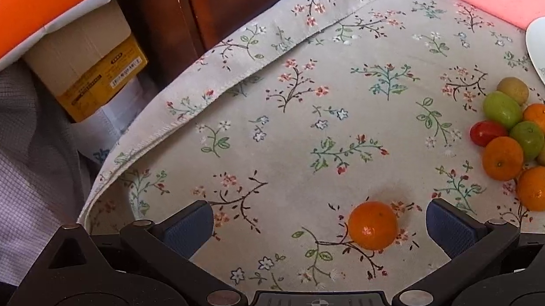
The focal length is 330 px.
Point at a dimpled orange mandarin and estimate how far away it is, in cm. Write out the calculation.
Location: (372, 225)
Edges: (347, 228), (398, 224)
Span in the image = √((398 - 347)² + (228 - 224)²) = 51 px
Physical span ≈ 3.0 cm
Distance = focal length × physical span / span in the image = 330 × 3.0 / 51 = 19.4 cm
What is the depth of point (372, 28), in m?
0.32
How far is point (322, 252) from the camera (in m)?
0.19
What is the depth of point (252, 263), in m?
0.18
